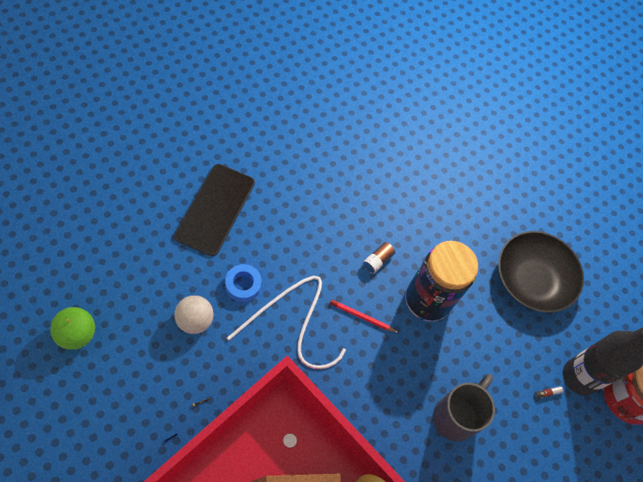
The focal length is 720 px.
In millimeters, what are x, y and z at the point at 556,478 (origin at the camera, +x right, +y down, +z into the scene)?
(345, 348, 1055)

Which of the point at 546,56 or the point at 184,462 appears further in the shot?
the point at 546,56

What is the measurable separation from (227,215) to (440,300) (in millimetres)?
369

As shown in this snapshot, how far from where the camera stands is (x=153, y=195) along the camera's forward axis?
117.5 centimetres

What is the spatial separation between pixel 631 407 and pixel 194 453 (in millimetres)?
634

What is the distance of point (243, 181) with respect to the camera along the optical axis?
47.10 inches

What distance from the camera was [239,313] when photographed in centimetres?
110.6

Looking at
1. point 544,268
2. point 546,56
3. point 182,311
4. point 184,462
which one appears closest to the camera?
point 184,462

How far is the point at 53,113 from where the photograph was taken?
1218mm

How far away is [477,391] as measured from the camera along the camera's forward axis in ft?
3.39

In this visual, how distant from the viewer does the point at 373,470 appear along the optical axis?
3.279 feet

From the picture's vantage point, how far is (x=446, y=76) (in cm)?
135.2

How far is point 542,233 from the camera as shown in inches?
46.85

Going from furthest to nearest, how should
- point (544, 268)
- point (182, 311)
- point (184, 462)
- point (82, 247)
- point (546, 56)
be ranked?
point (546, 56) → point (544, 268) → point (82, 247) → point (182, 311) → point (184, 462)

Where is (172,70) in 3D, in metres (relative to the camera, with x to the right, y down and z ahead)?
(-0.266, -0.305, 1.285)

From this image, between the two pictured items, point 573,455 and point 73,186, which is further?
point 73,186

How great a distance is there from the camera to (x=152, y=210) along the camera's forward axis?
116.3 cm

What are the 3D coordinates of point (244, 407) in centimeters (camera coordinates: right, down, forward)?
(-10.7, 23.2, 100.2)

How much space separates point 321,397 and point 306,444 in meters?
0.09

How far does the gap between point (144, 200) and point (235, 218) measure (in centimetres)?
15.1

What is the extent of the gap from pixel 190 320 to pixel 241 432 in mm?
176

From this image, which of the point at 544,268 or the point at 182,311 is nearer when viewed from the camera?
the point at 182,311

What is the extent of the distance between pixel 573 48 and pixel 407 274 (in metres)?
0.62
